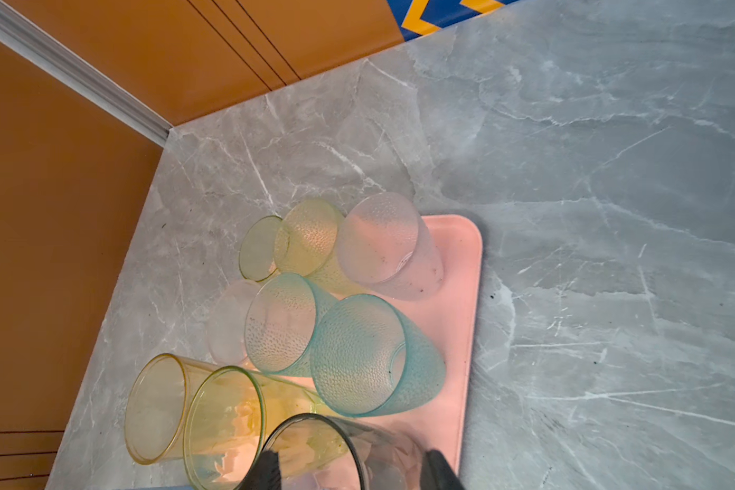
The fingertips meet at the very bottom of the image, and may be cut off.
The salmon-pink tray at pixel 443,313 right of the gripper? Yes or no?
yes

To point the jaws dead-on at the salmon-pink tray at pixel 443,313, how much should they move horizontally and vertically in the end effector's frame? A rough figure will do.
right: 0.08 m and down: 0.10 m

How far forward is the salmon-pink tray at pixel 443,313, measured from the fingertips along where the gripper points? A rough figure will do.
~0.23 m

